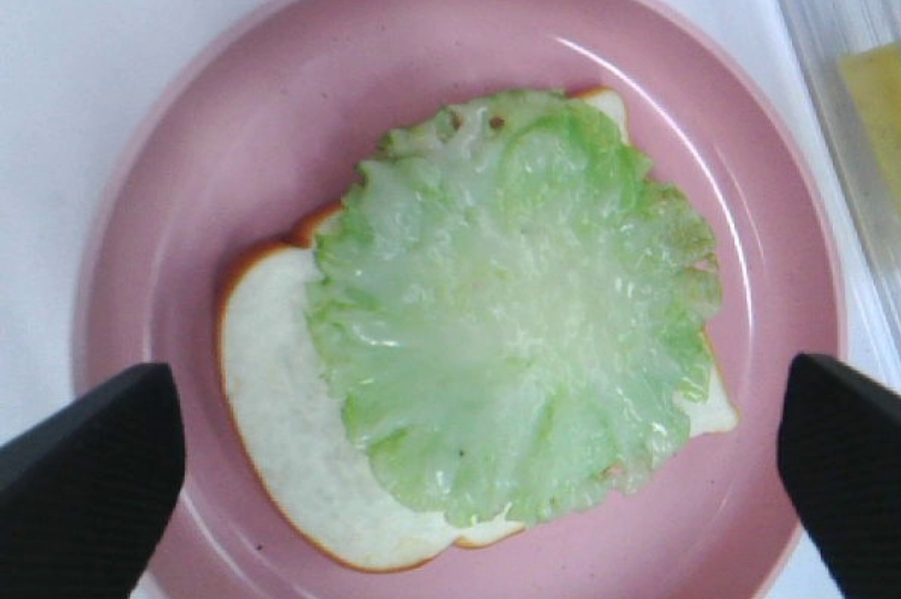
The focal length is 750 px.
The horizontal offset in the image from the tool tip to the bread slice @ 318,477 is 4.0 cm to the left.
The gap between the jaw tips and the plate @ 258,136 is about 11.3 cm.
Viewed through the wrist-mounted camera, the bread slice @ 318,477 is displaced vertically from the gripper's boresight by 5.6 cm down.
The forward offset of the bread slice @ 318,477 from the gripper's fingertips along the gripper's axis is 5.3 cm.
